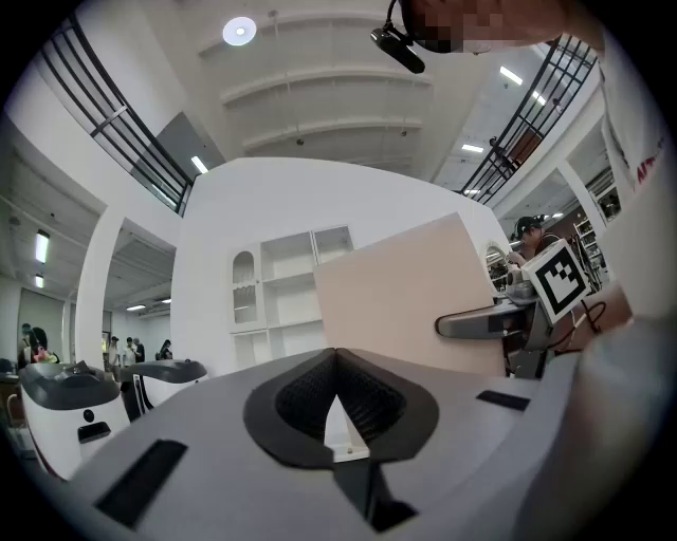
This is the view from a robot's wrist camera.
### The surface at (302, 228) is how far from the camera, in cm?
Approx. 137.0 cm

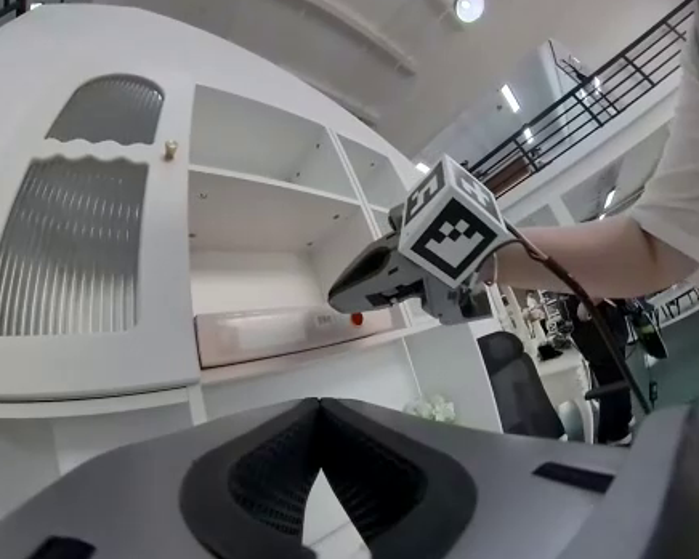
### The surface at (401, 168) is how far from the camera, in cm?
Approx. 156.8 cm

